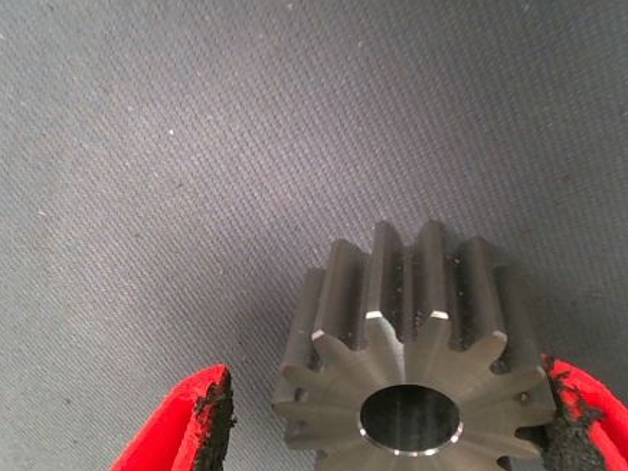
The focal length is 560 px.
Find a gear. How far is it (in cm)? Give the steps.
Pixel: (411, 370)
Edge pixels: (290, 330), (553, 397)
Size in pixels = √((553 - 290)² + (397 - 330)²) = 271 px
True size ≈ 3.9 cm
Depth = focal length · true size / size in pixels = 560 · 3.9 / 271 = 8.1 cm
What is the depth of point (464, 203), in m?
0.09
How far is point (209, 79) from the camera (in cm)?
8.1
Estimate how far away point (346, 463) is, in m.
0.09
